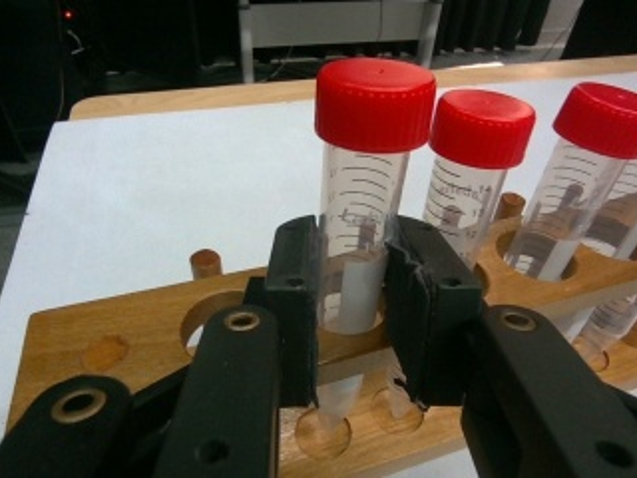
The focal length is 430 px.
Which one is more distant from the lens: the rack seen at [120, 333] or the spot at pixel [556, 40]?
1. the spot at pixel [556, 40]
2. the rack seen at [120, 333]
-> 1.
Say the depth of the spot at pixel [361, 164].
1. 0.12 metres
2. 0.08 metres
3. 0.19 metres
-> 2.
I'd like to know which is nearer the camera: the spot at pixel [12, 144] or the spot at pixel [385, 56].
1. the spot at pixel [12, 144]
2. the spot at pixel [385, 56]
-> 1.
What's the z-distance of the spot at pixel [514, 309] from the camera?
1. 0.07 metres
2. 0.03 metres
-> 1.
